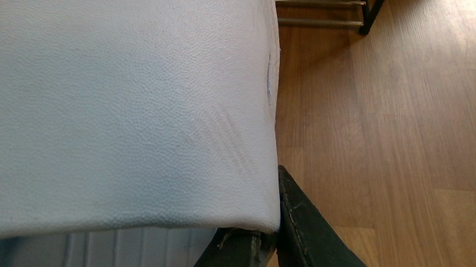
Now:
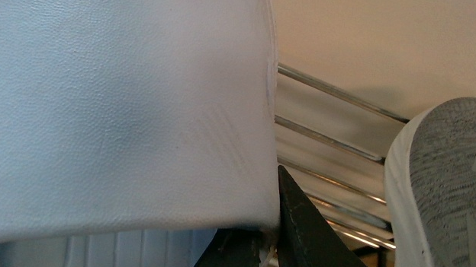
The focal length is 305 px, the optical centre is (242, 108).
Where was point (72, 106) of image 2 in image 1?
moved
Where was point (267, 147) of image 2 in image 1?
moved
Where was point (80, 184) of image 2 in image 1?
moved
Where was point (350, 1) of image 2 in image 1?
out of view
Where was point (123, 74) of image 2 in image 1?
moved
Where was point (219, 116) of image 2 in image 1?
moved
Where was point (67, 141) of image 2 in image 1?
moved
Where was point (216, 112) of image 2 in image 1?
moved
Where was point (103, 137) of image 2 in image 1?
moved
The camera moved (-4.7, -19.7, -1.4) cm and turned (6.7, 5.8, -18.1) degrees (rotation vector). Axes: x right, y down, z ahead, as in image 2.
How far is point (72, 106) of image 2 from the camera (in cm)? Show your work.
Match in image 1: it moved, so can't triangulate
Estimated depth ≈ 6.2 cm
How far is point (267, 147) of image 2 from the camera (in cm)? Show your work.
Match in image 1: it moved, so can't triangulate
Estimated depth ≈ 8.0 cm
